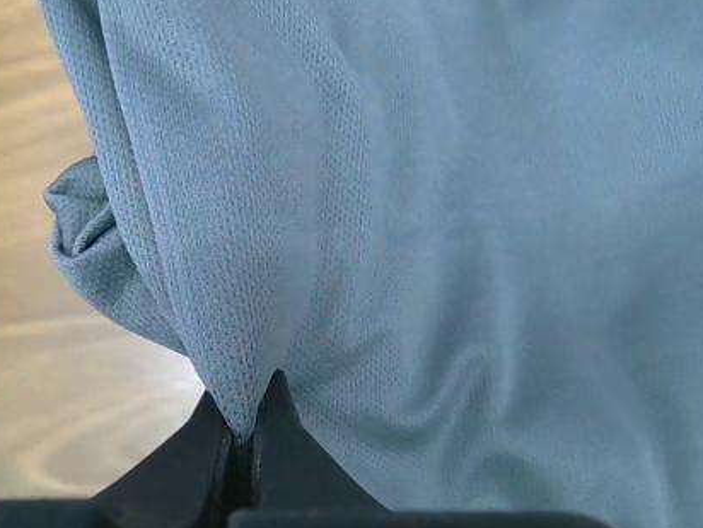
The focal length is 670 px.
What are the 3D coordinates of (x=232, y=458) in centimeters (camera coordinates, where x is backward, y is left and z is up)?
(-9.2, 1.7, -2.7)

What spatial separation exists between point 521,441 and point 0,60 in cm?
24.2

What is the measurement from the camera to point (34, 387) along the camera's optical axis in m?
0.248

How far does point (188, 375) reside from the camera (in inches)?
9.49

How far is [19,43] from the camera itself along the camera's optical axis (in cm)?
25.8

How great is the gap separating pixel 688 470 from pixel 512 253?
85 mm

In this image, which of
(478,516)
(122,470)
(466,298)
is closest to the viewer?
(478,516)

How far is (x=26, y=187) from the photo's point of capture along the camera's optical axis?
253 millimetres

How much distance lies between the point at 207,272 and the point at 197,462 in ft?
0.102

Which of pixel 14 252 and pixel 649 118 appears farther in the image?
pixel 14 252

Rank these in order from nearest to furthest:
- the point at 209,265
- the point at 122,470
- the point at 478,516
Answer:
the point at 478,516
the point at 209,265
the point at 122,470

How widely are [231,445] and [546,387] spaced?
0.144m

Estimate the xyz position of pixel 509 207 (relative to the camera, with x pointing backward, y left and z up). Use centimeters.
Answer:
(-22.1, -5.0, 1.8)

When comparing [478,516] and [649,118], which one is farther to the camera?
[649,118]

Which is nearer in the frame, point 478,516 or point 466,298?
point 478,516

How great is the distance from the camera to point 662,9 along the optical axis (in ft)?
0.719

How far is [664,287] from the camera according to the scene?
0.218 metres

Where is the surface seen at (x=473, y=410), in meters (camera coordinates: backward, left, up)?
(-0.212, -0.038, -0.046)

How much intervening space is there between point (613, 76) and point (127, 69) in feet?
0.543

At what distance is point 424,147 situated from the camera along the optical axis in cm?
21.6

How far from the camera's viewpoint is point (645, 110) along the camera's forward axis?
21.8 centimetres

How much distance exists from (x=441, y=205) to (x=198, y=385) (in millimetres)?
108

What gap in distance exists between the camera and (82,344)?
246 mm
